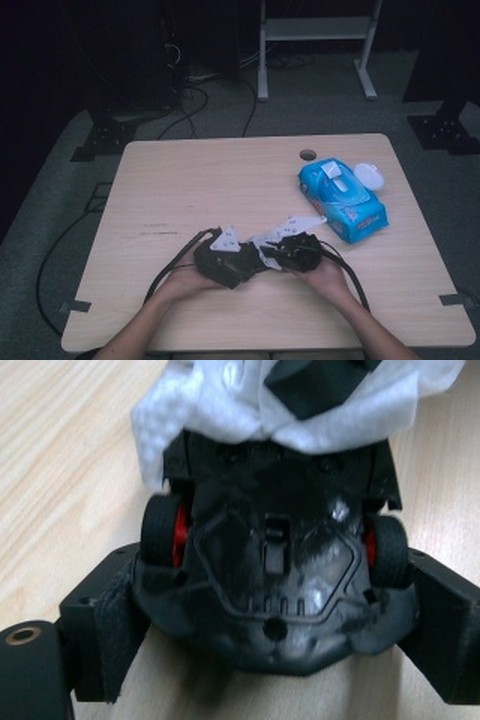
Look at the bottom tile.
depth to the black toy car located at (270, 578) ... 7.0 cm
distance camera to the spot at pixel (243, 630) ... 6.6 cm
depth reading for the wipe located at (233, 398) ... 7.4 cm
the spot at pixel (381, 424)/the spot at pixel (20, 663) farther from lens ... the spot at pixel (381, 424)
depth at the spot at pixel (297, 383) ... 7.0 cm
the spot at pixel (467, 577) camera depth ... 11.0 cm
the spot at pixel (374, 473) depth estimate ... 8.3 cm
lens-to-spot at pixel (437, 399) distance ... 15.2 cm
